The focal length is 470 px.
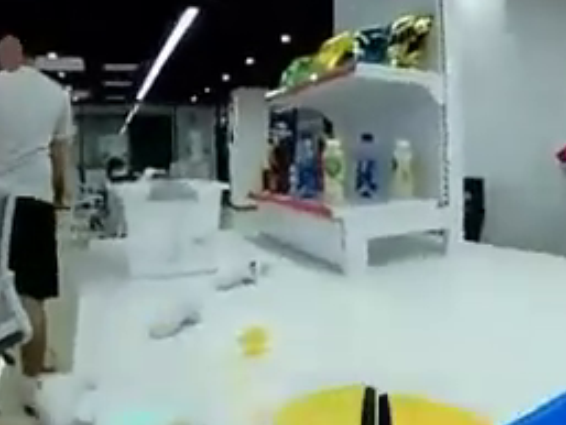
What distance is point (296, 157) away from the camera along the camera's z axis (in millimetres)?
1479

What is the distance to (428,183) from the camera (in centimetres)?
131.7

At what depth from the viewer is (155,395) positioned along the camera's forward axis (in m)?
0.563

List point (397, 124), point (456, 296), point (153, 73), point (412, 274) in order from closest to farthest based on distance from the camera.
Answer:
point (456, 296), point (412, 274), point (397, 124), point (153, 73)

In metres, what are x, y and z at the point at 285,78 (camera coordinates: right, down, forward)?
(0.000, -0.492, 1.663)

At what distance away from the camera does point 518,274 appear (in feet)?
3.311

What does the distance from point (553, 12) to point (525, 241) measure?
1.799 meters

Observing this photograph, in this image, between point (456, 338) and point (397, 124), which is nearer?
point (456, 338)

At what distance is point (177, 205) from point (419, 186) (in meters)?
0.706

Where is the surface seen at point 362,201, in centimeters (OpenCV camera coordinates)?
(21.5, -2.9, 124.6)

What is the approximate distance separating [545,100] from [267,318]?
9.430ft

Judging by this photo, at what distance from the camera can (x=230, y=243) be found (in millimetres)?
1645

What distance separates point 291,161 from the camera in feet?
5.011

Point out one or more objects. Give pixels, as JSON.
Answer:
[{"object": "lid", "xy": [445, 419]}, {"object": "person", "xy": [18, 161]}, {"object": "shelf", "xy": [353, 150]}]

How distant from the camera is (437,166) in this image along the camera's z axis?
1.286m

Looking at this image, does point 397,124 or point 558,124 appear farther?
point 558,124

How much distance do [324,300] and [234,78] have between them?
18.618 feet

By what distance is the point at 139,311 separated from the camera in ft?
2.965
